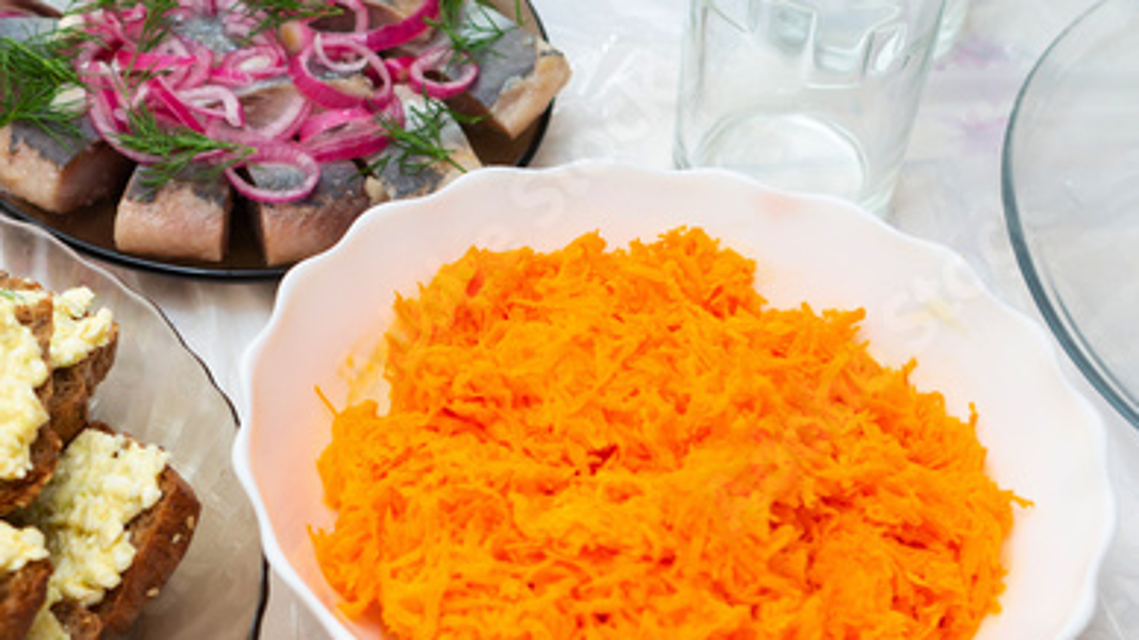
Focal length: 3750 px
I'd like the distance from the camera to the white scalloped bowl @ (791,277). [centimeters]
Its depth is about 88.0 cm.
